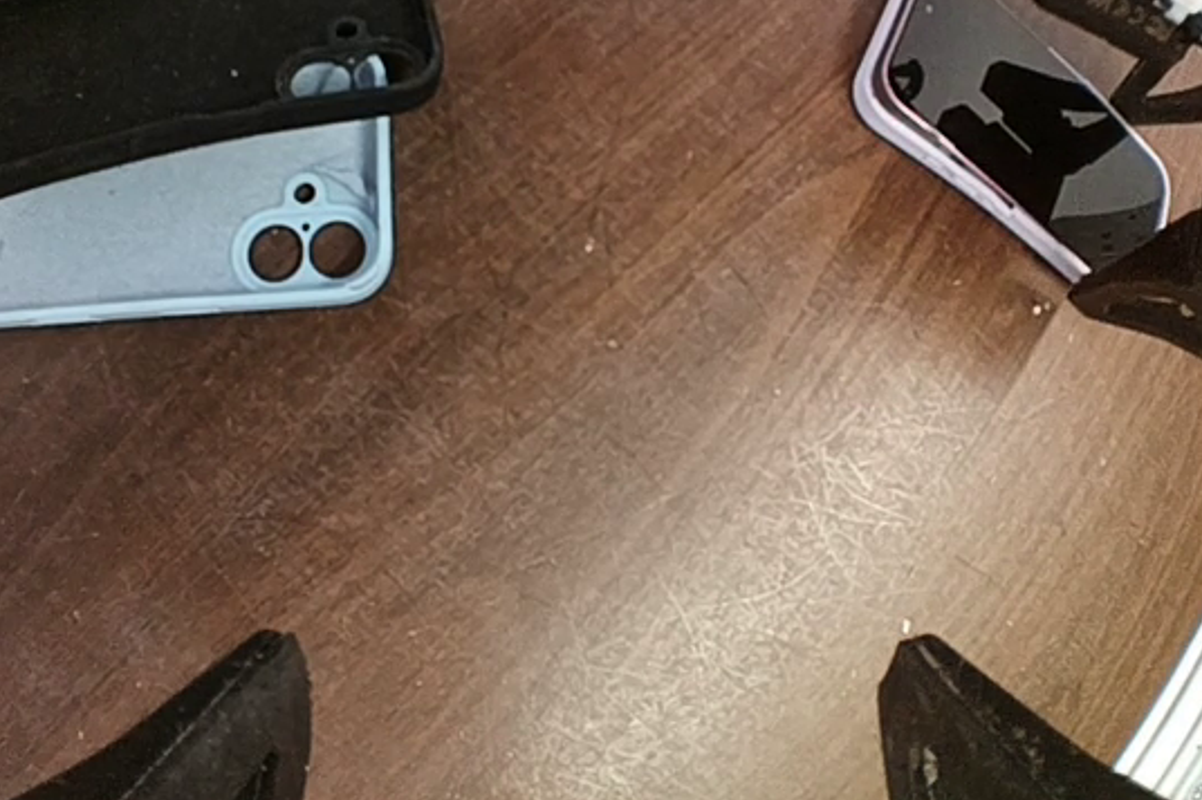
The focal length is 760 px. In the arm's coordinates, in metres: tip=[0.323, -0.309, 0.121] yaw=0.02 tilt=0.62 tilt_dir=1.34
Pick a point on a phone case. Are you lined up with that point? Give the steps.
Phone case: at (153, 238)
Going straight down, the gripper lands at: (528, 553)
Offset right in the image ≈ -0.109 m
Offset up in the image ≈ 0.083 m
Image right, in the arm's axes = (cos(yaw), sin(yaw)) = (cos(0.02), sin(0.02)) = (1.000, 0.020)
Image up, in the arm's axes = (-sin(yaw), cos(yaw)) = (-0.020, 1.000)
Move = offset right × image right + offset up × image up = -0.109 × (1.000, 0.020) + 0.083 × (-0.020, 1.000) = (-0.111, 0.081) m
Goal = tip + move = (0.323, -0.309) + (-0.111, 0.081) = (0.212, -0.228) m
Length of the move = √((-0.111)² + 0.081²) = 0.137 m
Lined up (within 0.02 m)? 0.137 ≥ 0.02, so no
